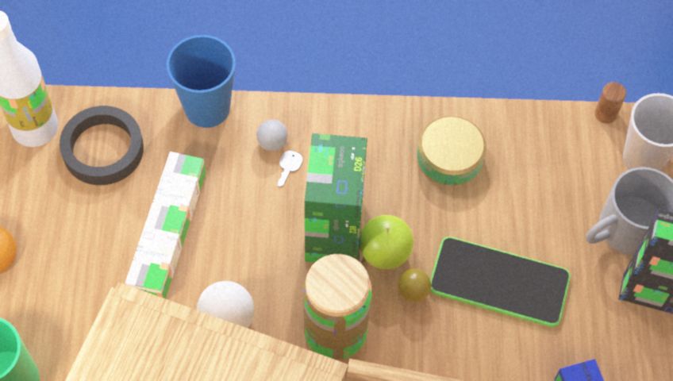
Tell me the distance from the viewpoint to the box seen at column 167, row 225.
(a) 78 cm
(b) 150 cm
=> b
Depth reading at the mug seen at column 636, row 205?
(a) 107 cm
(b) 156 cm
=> b
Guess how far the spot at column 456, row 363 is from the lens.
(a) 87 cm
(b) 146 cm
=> b
